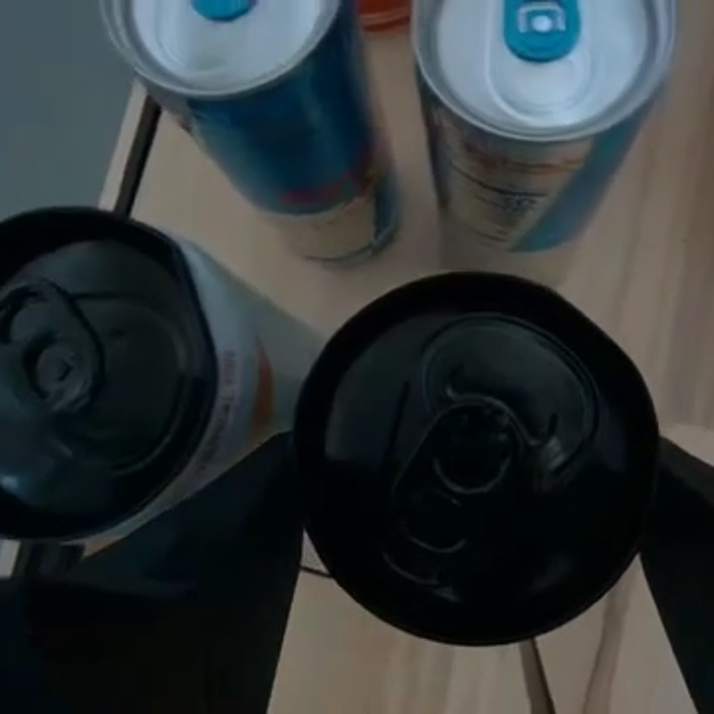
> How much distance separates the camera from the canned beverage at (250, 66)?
It's about 0.128 meters away.
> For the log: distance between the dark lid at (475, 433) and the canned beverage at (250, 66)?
My estimate is 0.089 meters.
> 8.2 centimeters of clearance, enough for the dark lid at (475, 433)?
yep
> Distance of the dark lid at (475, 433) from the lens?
Estimated at 0.090 meters.
